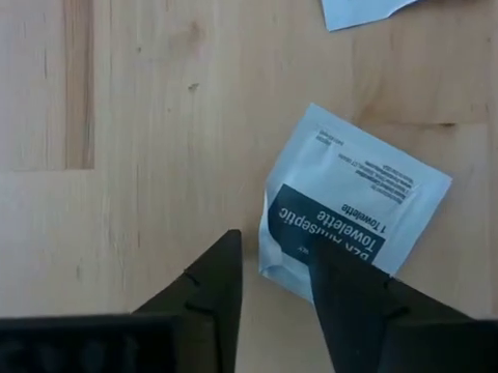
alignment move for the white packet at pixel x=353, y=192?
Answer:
right: 2.2 cm and up: 2.0 cm
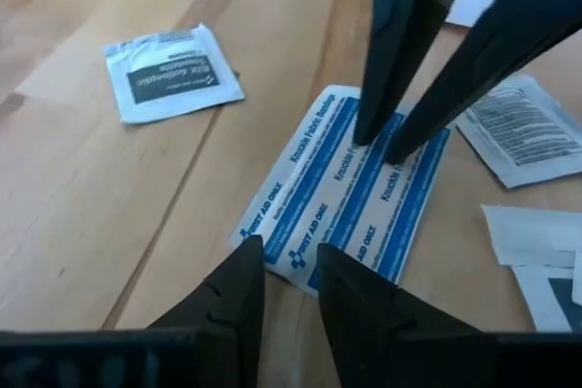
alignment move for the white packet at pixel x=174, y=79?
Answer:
left: 4.7 cm and up: 5.2 cm
